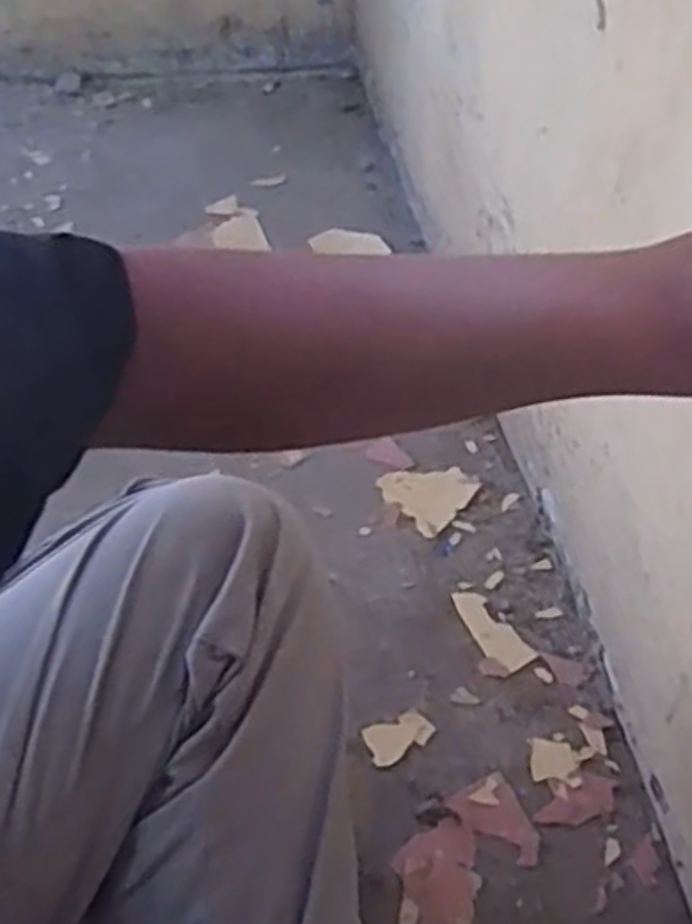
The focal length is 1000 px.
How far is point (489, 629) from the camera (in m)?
0.830
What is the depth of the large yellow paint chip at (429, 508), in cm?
93.2
